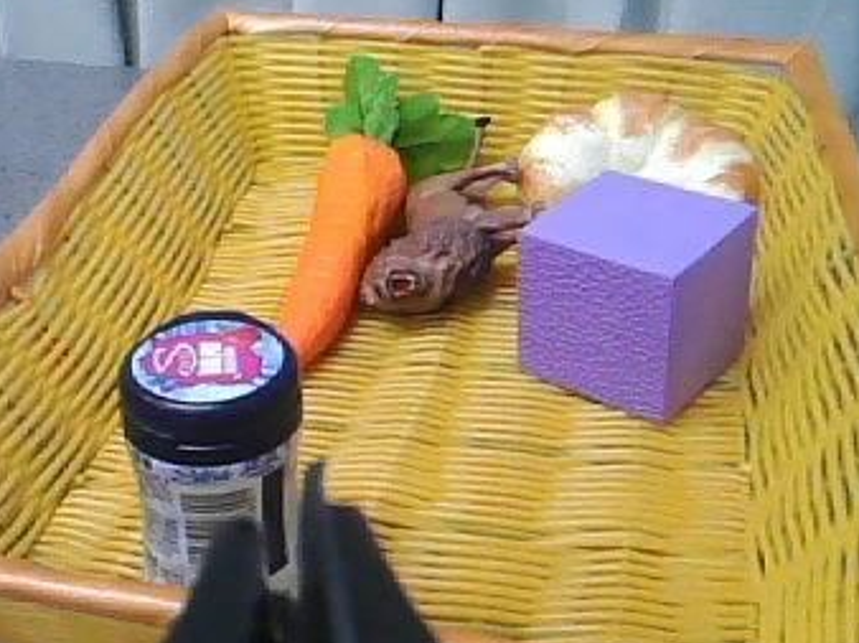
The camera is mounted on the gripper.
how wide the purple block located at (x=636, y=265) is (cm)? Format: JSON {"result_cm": 8.2}
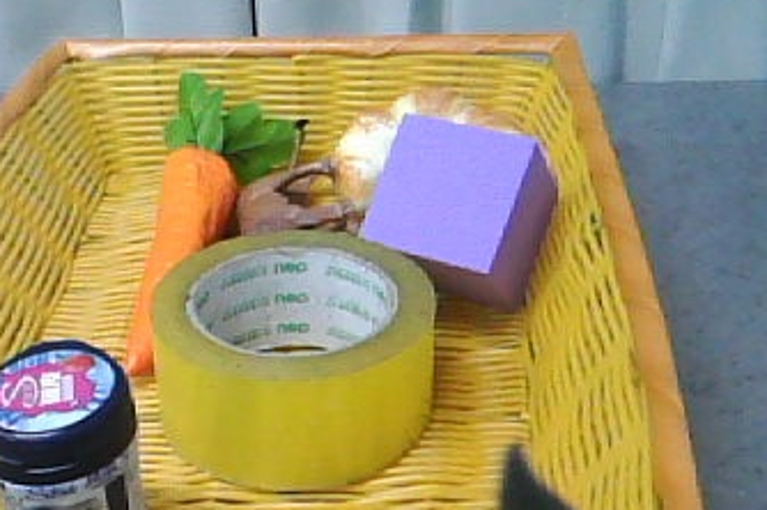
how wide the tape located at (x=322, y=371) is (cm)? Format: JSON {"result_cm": 10.2}
